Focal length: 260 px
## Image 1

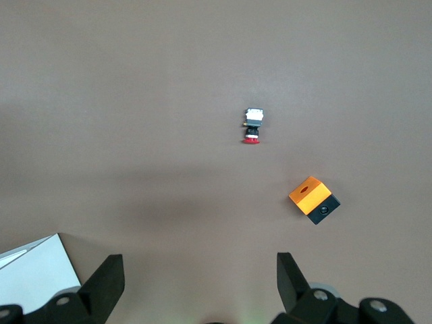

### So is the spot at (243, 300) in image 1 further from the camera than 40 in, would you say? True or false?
false

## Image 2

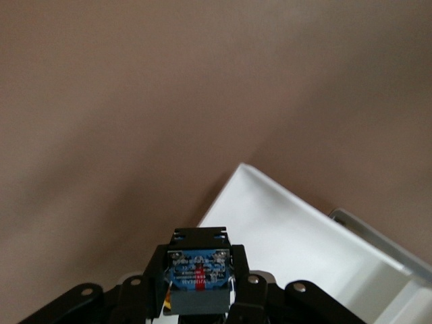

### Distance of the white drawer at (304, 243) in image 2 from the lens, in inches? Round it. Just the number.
12

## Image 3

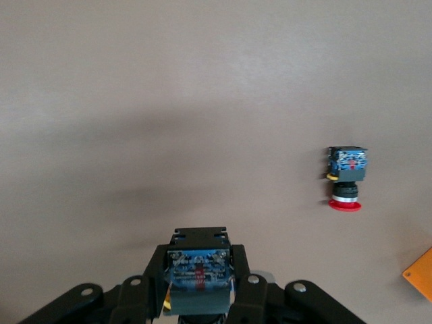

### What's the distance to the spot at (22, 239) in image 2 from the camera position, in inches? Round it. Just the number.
14

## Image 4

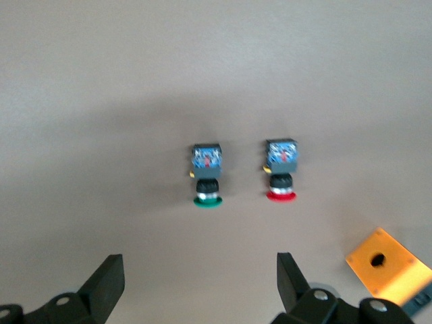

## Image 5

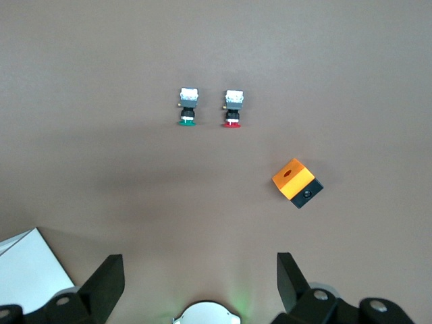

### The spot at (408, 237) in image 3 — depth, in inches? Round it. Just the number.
14

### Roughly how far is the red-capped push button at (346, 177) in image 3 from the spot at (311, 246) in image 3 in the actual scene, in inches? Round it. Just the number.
5

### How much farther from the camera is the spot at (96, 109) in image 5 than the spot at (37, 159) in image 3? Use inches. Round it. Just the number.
10

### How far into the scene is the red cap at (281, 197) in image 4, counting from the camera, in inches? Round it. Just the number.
13

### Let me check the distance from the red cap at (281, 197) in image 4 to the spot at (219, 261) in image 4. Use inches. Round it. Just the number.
6

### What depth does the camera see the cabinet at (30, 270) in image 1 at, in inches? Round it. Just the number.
21

